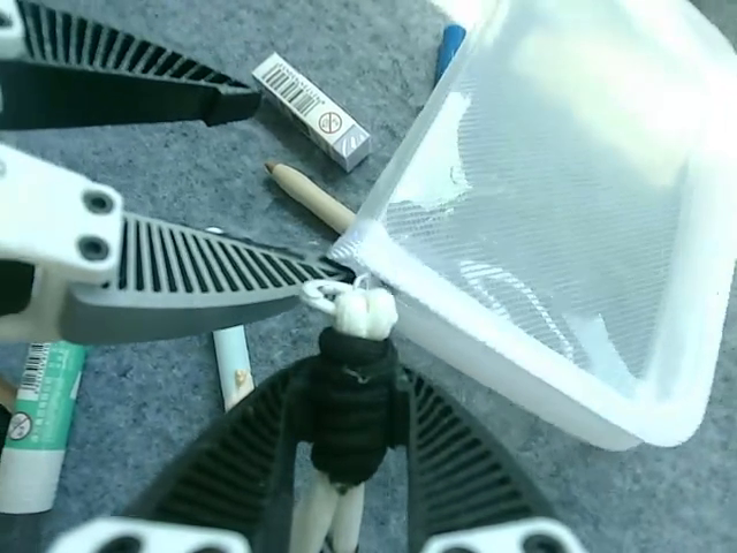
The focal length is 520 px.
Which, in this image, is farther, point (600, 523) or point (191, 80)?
point (600, 523)

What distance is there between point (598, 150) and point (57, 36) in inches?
8.09

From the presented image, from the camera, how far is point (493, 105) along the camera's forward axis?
0.695 ft

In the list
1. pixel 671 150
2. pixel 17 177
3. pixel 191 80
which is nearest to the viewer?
pixel 17 177

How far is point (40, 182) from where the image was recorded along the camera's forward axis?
92mm

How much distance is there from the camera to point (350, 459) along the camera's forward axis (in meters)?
0.11

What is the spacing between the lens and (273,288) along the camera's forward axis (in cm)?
12.0

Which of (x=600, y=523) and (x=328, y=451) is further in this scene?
(x=600, y=523)

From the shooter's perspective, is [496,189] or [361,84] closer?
[496,189]

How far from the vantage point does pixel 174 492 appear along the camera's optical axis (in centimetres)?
8.1

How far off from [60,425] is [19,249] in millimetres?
134

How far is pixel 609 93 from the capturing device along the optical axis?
0.24 meters

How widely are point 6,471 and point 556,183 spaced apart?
0.771ft

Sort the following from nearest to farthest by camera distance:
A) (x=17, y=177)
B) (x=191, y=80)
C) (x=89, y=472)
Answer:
1. (x=17, y=177)
2. (x=191, y=80)
3. (x=89, y=472)

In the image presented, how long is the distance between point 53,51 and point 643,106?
0.770 ft

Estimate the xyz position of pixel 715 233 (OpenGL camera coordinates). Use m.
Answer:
(0.148, 0.020, -0.232)

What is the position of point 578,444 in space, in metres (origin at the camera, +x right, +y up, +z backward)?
(0.077, -0.066, -0.206)

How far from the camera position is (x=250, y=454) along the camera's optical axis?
0.09 meters

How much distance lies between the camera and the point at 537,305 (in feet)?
0.67

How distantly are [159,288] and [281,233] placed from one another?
0.12m

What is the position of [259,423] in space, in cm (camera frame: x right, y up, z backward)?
(-2.4, -2.8, -10.0)

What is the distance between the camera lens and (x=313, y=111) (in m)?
0.22

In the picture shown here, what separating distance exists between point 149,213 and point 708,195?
250 mm
